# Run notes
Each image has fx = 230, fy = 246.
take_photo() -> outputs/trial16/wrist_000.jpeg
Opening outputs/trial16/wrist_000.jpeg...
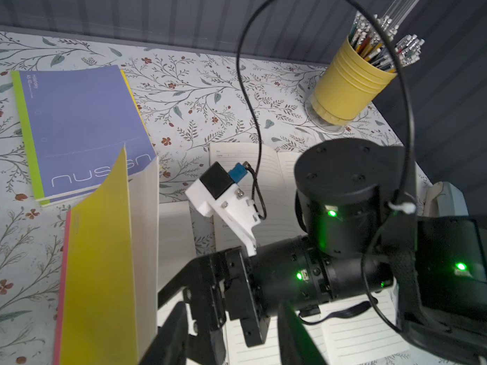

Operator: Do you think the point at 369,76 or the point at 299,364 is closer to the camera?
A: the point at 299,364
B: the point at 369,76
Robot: A: the point at 299,364
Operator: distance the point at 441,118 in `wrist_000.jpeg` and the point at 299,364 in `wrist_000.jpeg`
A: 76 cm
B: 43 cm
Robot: A: 76 cm
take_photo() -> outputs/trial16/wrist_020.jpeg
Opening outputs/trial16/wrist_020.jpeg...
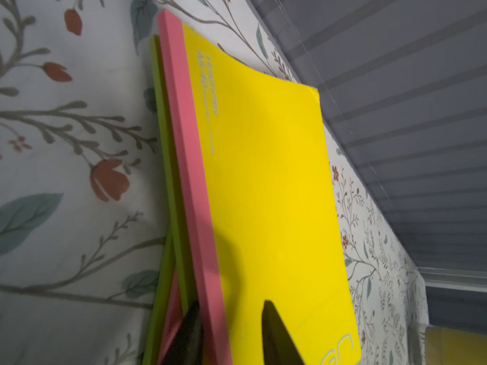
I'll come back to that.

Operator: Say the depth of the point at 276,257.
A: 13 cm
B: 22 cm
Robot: A: 13 cm
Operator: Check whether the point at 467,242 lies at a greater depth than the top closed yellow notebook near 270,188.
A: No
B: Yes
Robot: B: Yes
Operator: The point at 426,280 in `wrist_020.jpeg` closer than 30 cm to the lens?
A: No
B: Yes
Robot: A: No
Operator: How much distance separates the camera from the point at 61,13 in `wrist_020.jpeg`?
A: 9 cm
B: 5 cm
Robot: A: 9 cm
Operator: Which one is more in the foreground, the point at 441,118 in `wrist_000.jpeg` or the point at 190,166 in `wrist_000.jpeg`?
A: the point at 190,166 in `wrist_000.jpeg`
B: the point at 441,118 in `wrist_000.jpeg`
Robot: A: the point at 190,166 in `wrist_000.jpeg`
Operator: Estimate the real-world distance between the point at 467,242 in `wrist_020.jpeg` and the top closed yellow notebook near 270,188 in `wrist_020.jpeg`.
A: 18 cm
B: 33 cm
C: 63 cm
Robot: C: 63 cm
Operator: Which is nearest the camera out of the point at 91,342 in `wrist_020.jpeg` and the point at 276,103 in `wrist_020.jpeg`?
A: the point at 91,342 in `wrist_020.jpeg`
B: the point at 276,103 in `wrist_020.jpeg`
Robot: A: the point at 91,342 in `wrist_020.jpeg`
